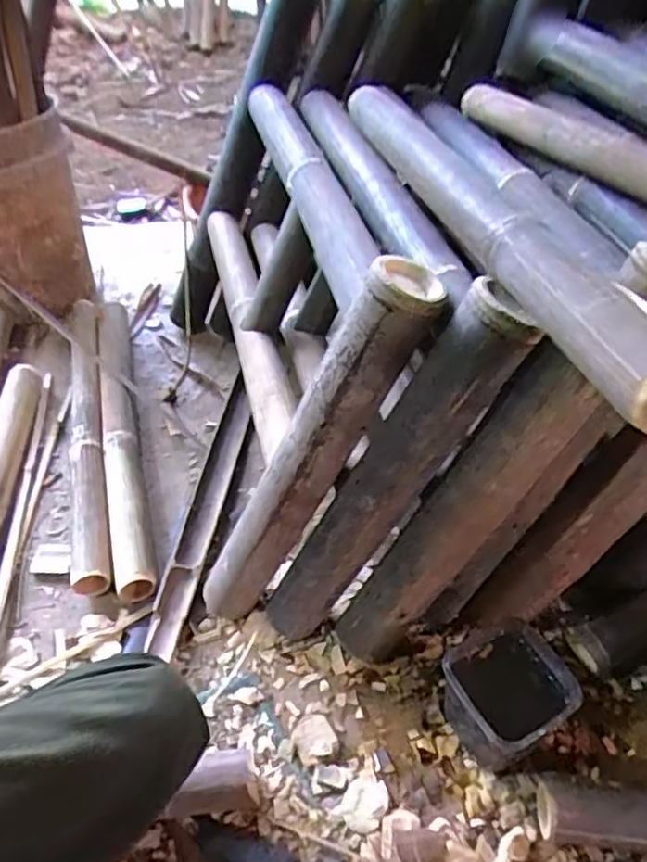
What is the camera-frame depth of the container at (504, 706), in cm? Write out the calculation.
Edge pixels: (453, 731), (551, 648)
True size across the line of sight: about 14.1 cm
Apparent size = sqrt((551 - 453)^2 + (731 - 648)^2) = 128 px
Focal length: about 650 px
Distance from the camera = focal length * true size / apparent size = 650 * 14.1 / 128 = 71.6 cm
